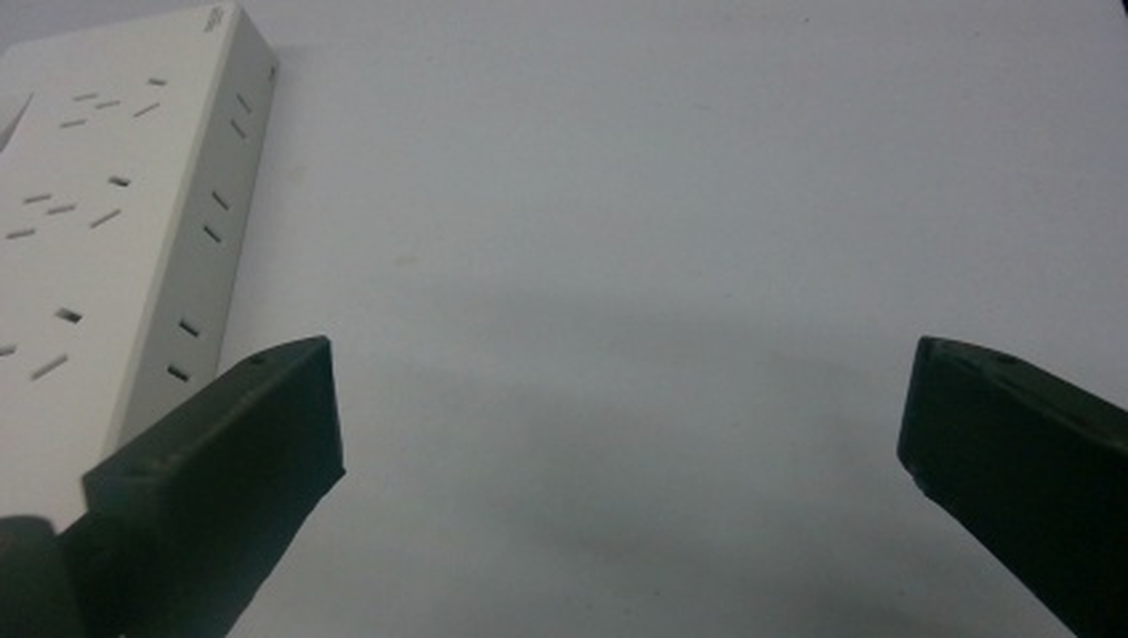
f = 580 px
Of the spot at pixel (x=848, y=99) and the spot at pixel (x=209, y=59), the spot at pixel (x=209, y=59) is higher.
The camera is 13 cm above the work surface.
